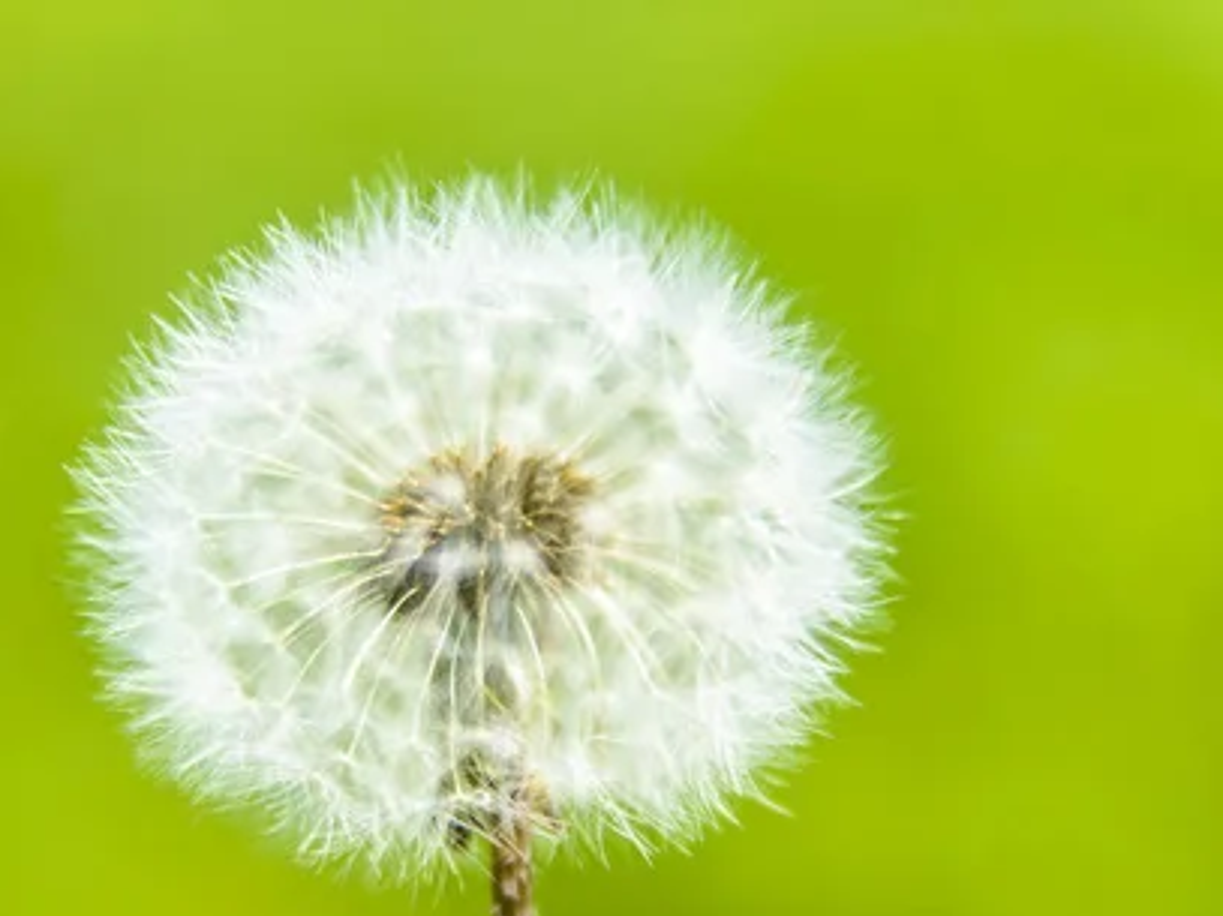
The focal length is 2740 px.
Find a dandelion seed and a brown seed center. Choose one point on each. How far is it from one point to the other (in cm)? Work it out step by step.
Dandelion seed: at (479, 524), depth ≈ 14.9 cm
Brown seed center: at (482, 527), depth ≈ 14.9 cm
Difference in the image plane ≈ 0.0 cm
Depth difference = 14.9 − 14.9 = 0.0 cm
Straight-line distance = √(difference in the image plane² + depth difference²) = √(0.0² + 0.0²) = 0.0 cm
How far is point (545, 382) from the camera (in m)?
0.152
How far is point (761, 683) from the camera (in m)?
0.155
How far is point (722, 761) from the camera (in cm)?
15.4
